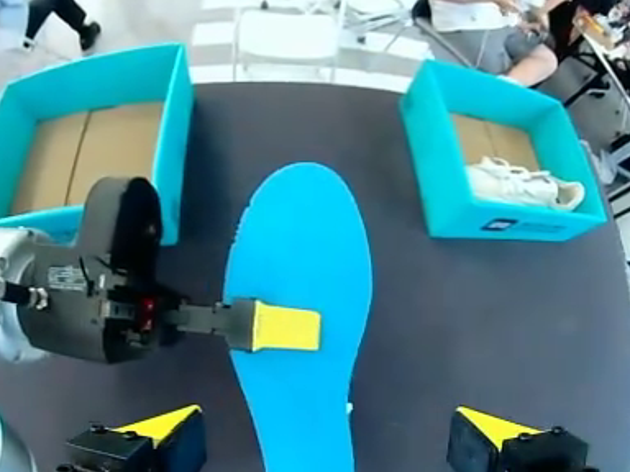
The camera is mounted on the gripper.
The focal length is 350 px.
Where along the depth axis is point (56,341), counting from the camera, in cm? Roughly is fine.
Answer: 15cm
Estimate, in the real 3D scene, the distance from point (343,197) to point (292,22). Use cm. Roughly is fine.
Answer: 132cm
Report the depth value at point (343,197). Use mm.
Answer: 224mm
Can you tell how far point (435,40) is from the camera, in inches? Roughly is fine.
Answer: 54in
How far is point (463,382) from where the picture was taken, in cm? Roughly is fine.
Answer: 49cm
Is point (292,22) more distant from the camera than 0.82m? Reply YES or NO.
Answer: YES
